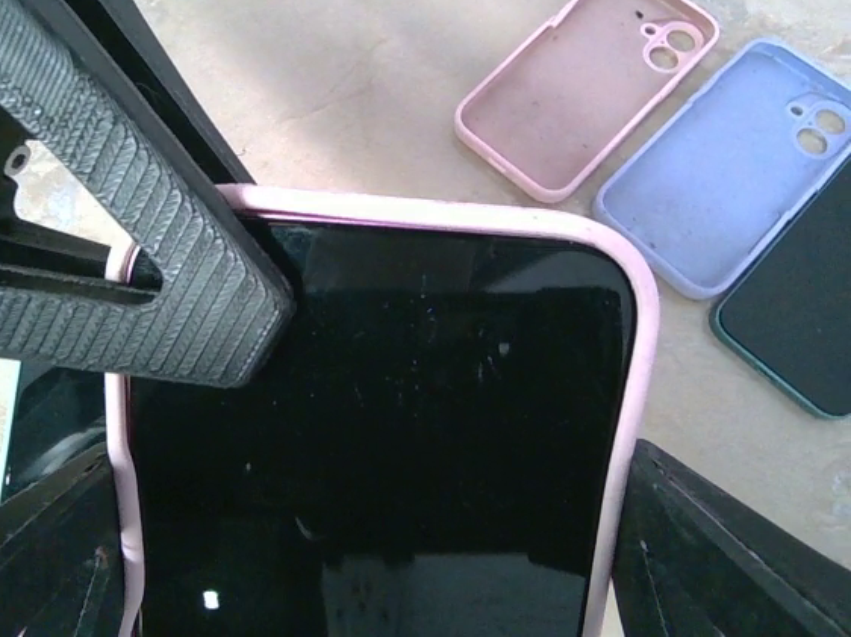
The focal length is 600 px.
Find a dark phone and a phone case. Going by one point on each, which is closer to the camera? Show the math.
Dark phone: pixel (402, 481), depth ≈ 8.3 cm
Phone case: pixel (564, 100), depth ≈ 32.7 cm
Depths: 8.3 < 32.7
Closer: dark phone
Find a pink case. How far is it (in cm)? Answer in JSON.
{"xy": [277, 205], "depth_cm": 7.6}
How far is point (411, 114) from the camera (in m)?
0.33
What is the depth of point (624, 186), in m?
0.31
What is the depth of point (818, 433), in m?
0.27
